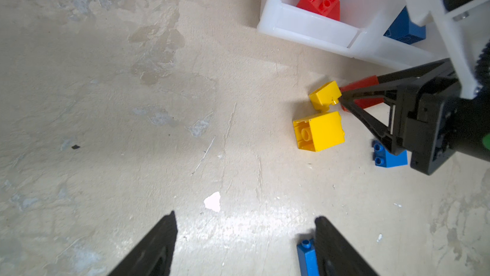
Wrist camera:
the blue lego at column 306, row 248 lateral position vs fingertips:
right by 67 millimetres
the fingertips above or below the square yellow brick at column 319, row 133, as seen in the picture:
below
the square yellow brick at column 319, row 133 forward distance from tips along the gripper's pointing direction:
110 millimetres
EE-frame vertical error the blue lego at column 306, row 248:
down by 128 millimetres
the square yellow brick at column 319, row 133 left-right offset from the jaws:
right by 78 millimetres
